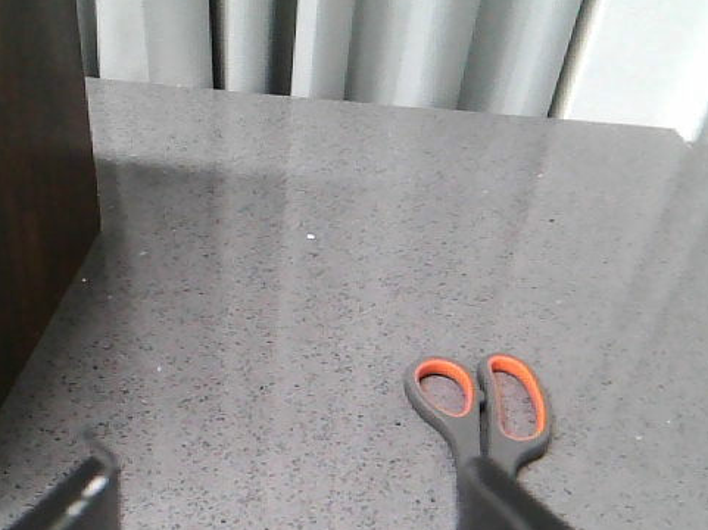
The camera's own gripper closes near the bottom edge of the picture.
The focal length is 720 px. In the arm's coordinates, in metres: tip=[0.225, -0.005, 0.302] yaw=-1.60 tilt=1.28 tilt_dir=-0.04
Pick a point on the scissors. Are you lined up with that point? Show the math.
Scissors: at (474, 429)
Where the gripper would land if it went straight down: below the image
Error right in the image ≈ 0.095 m
Error up in the image ≈ 0.179 m
Image right, in the arm's axes = (cos(yaw), sin(yaw)) = (cos(-1.60), sin(-1.60)) = (-0.029, -1.000)
Image up, in the arm's axes = (-sin(yaw), cos(yaw)) = (1.000, -0.029)
Move = error right × image right + error up × image up = 0.095 × (-0.029, -1.000) + 0.179 × (1.000, -0.029) = (0.176, -0.100) m
New position = tip + move = (0.225, -0.005) + (0.176, -0.100) = (0.401, -0.105) m
Length of the move = √(0.176² + (-0.100)²) = 0.202 m
Lined up (within 0.02 m)? 0.202 ≥ 0.02, so no
